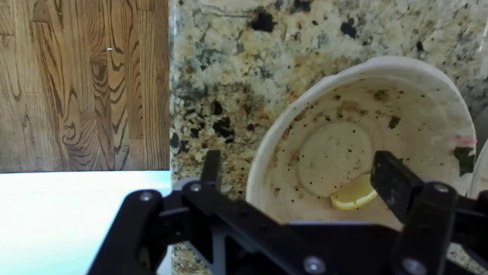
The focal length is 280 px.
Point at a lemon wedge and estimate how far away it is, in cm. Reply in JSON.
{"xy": [353, 194], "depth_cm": 28.7}
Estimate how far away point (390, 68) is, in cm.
20.1
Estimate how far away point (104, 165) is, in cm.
117.4
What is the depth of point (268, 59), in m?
0.24
